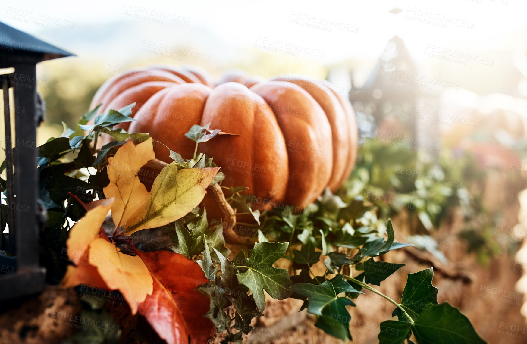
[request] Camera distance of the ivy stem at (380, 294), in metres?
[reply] Estimated at 0.337 metres.
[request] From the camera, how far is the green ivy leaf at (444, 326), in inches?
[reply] 11.3 inches or so.
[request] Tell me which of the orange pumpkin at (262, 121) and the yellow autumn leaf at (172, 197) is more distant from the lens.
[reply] The orange pumpkin sits farther back.
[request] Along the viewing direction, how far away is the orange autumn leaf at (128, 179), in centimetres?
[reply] The depth is 31.2 centimetres.
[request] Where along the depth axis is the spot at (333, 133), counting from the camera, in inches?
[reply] 18.5 inches or so.
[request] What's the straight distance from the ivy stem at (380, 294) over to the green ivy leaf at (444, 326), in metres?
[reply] That's roughly 0.061 metres.
